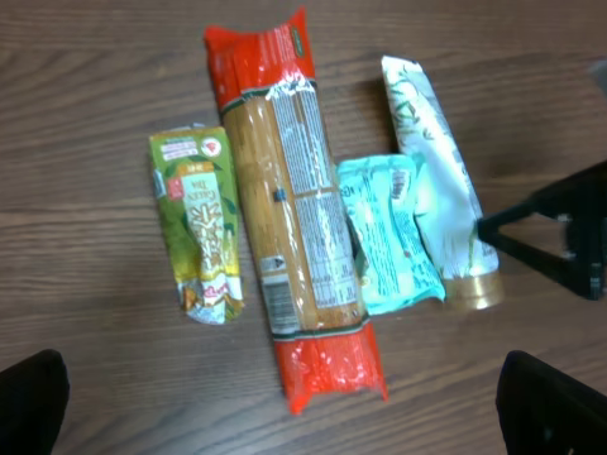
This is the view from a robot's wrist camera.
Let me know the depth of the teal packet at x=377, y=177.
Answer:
Maybe 12.9 inches.
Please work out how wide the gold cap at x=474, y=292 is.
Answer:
1.0 inches
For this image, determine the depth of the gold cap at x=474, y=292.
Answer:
The camera is 12.6 inches from the gold cap at x=474, y=292.
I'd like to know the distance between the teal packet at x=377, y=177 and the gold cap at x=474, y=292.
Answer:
They're about 4.7 inches apart.
